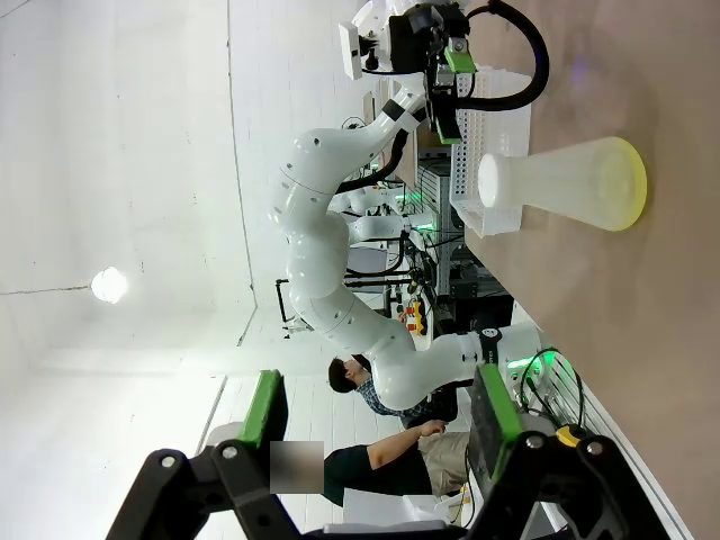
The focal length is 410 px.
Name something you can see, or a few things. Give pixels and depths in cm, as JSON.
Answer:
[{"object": "solution", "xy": [629, 186], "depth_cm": 35.3}, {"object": "flask", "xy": [551, 181], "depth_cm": 35.7}]

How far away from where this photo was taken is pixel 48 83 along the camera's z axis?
308.2 cm

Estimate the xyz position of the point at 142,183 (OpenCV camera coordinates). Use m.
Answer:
(-2.412, -1.000, 3.969)

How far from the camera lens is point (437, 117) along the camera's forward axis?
44.1 centimetres

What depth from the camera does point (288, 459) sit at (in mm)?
105

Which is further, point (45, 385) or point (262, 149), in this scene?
point (262, 149)

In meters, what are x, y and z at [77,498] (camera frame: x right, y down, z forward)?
(-1.991, 1.565, 2.040)

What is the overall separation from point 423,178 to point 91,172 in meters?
3.701

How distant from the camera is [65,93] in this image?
324.4cm

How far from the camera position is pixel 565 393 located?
764 mm

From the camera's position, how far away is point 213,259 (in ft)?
15.077

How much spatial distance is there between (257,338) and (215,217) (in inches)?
57.01

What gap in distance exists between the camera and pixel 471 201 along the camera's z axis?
818mm

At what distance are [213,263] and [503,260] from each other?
435.7cm

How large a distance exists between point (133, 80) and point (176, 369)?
3049 mm

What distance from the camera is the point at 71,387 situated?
307.9cm

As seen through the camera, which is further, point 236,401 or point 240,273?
point 240,273
